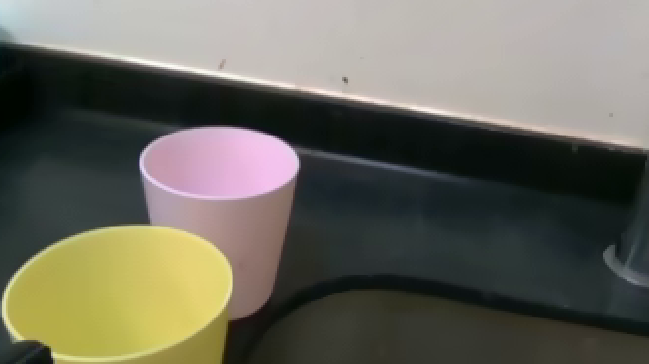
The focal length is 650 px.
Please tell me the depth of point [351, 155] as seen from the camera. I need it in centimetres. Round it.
I'd say 50 centimetres.
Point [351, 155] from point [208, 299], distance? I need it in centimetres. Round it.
Estimated: 26 centimetres.
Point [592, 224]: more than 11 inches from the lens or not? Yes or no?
yes
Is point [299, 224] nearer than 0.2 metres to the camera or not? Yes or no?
no
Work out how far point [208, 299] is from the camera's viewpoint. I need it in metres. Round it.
0.26 metres, roughly.
